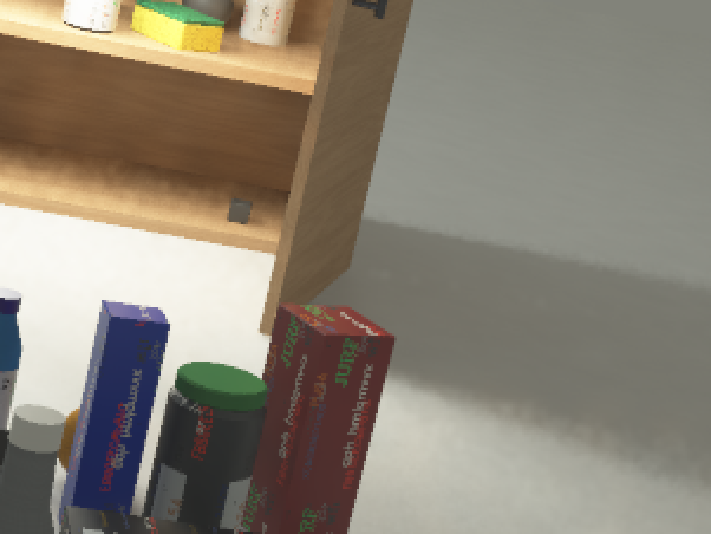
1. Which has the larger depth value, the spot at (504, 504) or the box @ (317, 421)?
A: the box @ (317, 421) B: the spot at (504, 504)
B
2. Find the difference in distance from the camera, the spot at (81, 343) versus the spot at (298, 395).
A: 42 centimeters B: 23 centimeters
A
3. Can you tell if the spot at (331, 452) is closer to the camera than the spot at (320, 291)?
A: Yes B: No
A
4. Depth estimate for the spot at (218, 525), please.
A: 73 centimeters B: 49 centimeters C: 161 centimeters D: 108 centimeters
C
